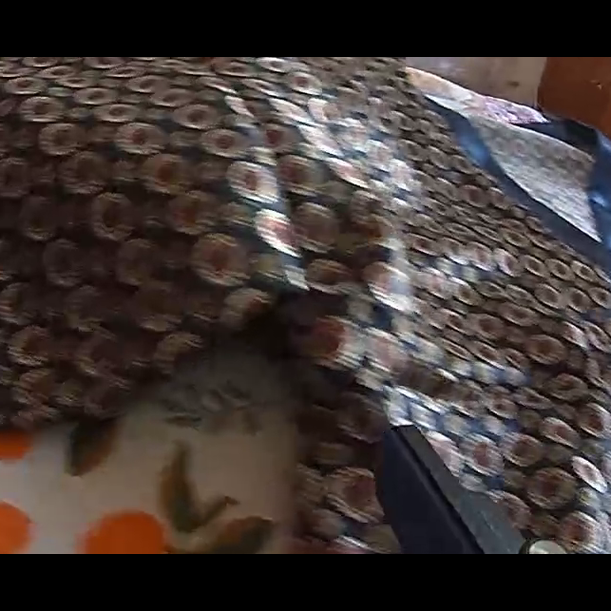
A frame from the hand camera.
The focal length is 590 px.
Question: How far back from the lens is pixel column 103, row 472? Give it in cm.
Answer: 16 centimeters

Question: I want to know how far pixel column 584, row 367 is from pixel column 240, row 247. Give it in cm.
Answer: 16 centimeters

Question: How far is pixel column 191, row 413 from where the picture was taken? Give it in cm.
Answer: 19 centimeters

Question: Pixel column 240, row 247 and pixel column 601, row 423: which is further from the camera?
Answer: pixel column 601, row 423

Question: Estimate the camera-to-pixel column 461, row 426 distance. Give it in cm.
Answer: 20 centimeters

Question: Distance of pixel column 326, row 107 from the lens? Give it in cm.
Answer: 25 centimeters

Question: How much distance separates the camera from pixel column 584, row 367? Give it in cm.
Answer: 24 centimeters

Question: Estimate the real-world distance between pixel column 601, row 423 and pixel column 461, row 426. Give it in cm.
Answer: 7 centimeters

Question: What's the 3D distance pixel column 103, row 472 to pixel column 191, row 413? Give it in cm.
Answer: 4 centimeters

